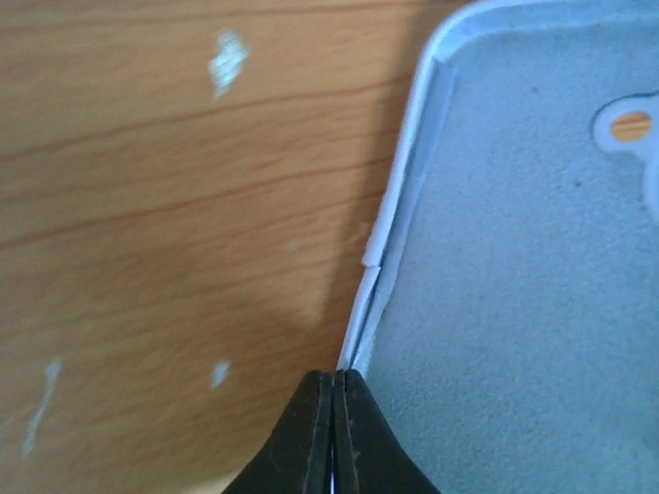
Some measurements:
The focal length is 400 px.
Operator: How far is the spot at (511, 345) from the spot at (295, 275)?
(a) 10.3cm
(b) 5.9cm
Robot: (b)
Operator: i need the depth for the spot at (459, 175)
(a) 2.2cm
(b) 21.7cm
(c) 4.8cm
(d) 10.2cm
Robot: (d)
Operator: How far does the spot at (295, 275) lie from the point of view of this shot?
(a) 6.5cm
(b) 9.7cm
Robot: (b)
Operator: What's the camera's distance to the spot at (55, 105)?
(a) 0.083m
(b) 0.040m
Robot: (a)
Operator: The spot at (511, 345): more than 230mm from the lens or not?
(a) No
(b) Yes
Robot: (a)
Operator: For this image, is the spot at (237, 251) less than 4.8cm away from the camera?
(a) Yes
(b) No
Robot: (b)
